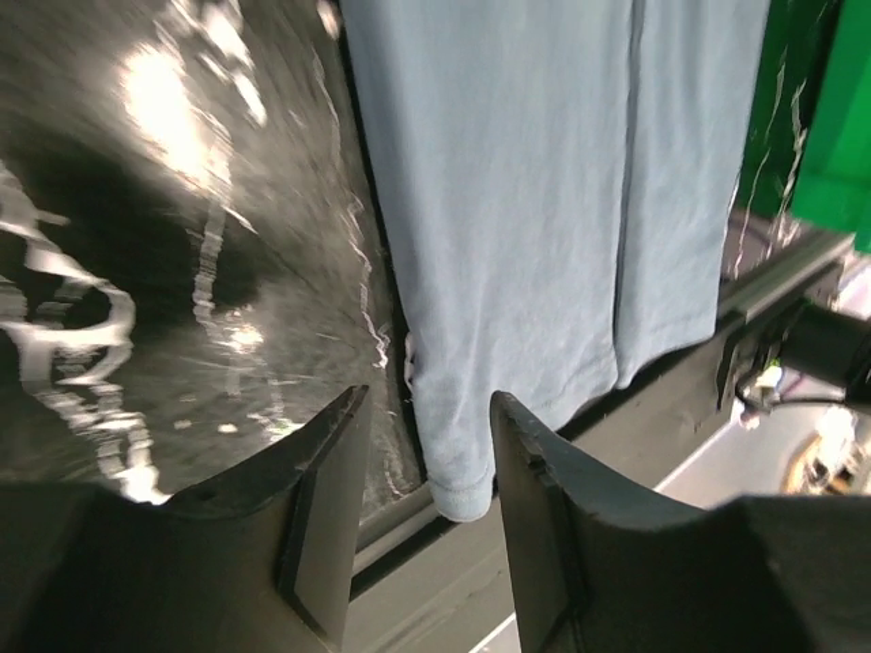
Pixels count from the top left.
Measured at the fingertips, my distance to the cloth seen at (x=554, y=142) is 5 inches.
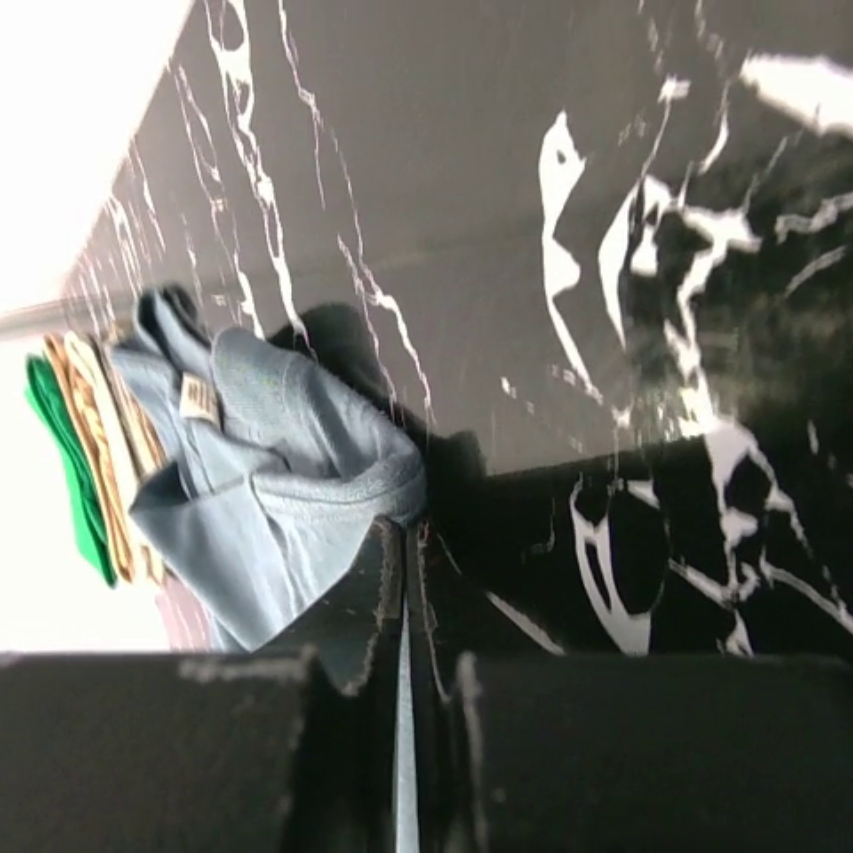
Measured at the fingertips, my distance to the small white label is 6 inches.
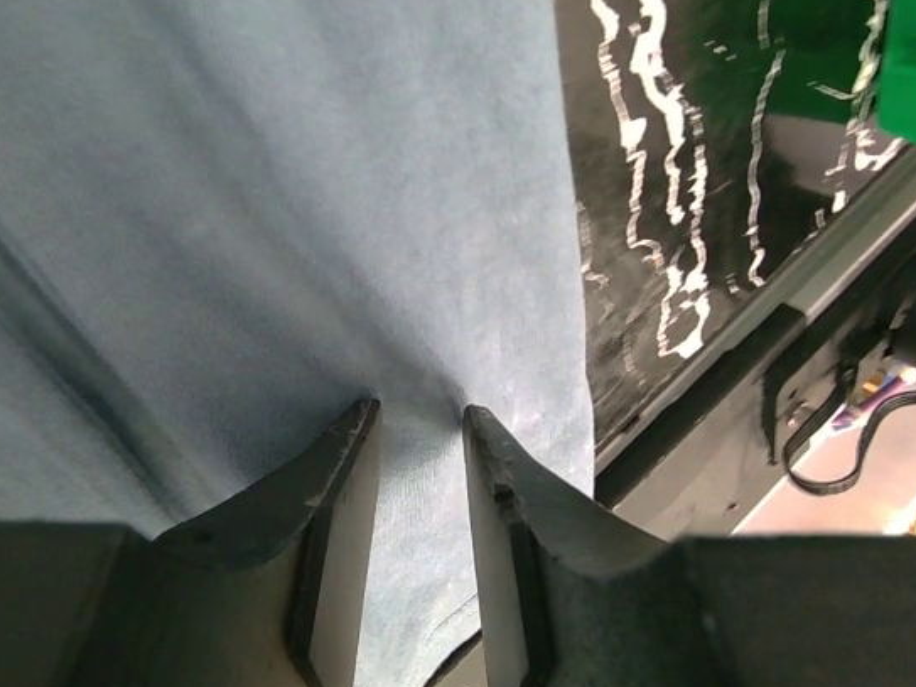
Measured at the fingertips, my distance to the cloth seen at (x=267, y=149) is 3 inches.
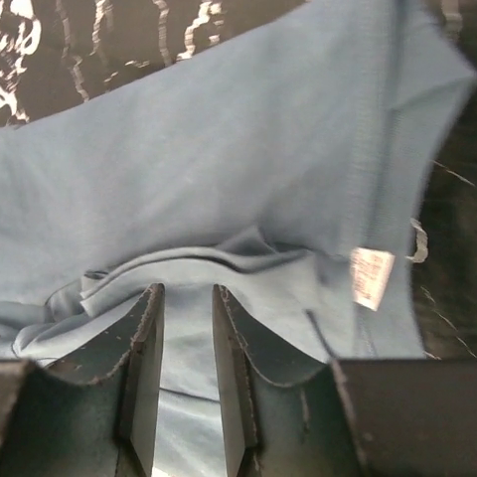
Measured at the fingertips, my distance to the small white label seen at (x=372, y=265) is 4 inches.
